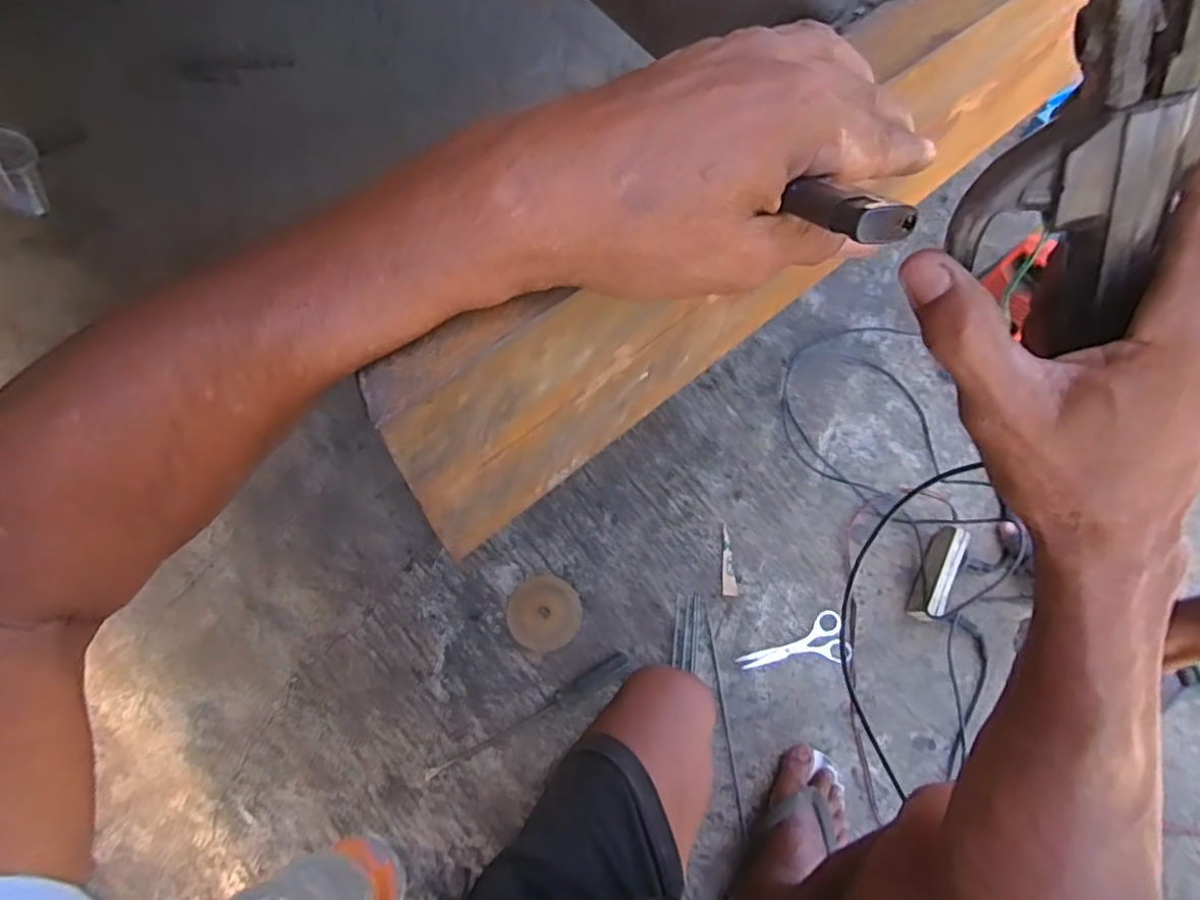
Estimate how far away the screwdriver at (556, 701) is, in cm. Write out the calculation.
Edges: (423, 776), (632, 659)
Actual size across the line of sight ≈ 30.8 cm
Apparent size = √((632 − 423)² + (776 − 659)²) = 240 px
Focal length ≈ 640 px
Distance = focal length × actual size / apparent size = 640 × 30.8 / 240 = 82.1 cm
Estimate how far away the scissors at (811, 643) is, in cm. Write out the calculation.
Edges: (736, 660), (840, 651)
Actual size across the line of sight ≈ 14.1 cm
Apparent size = √((840 − 736)² + (660 − 651)²) = 104 px
Distance = focal length × actual size / apparent size = 640 × 14.1 / 104 = 86.8 cm
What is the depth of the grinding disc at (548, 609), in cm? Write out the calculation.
Edges: (543, 573), (543, 653)
Actual size across the line of sight ≈ 11.1 cm
Apparent size = 653 − 573 = 80 px
Distance = focal length × actual size / apparent size = 640 × 11.1 / 80 = 88.8 cm
